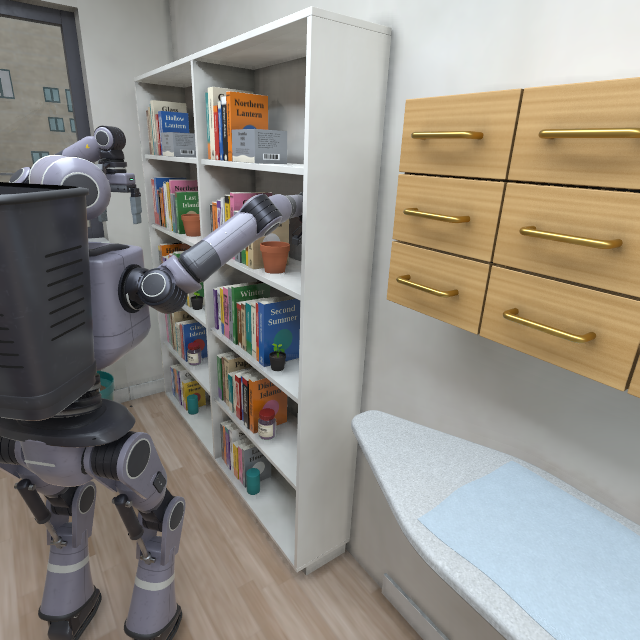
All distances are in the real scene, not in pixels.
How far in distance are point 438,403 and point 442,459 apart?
286mm

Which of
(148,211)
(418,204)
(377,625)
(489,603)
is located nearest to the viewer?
(489,603)

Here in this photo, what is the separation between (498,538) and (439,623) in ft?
2.822

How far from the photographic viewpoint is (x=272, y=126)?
1.633 meters

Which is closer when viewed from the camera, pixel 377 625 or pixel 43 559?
pixel 377 625

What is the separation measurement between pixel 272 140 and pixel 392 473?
3.456ft

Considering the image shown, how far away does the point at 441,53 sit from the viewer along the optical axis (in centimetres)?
101.7

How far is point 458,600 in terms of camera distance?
4.252ft

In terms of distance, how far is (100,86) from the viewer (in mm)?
2158

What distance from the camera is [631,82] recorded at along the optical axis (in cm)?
56.4

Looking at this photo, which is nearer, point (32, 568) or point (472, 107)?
point (472, 107)

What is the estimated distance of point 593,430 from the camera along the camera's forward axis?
2.919ft

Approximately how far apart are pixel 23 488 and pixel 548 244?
136.8cm

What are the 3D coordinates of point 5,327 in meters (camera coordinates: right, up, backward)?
(-0.550, -0.013, -0.764)

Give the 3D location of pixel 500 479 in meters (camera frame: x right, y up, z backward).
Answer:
(0.370, -0.327, -0.896)

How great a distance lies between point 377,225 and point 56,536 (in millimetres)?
1343

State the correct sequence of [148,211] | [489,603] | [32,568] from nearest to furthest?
[489,603] → [32,568] → [148,211]

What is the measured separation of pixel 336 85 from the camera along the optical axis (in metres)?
1.074

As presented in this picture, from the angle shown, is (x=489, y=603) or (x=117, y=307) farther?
(x=117, y=307)

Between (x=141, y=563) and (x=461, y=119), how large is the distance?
4.774 feet

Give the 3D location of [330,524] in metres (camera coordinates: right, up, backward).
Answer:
(0.039, -0.760, -1.622)

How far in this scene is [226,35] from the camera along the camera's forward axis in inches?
71.23

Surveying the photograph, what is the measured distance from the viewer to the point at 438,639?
1382mm
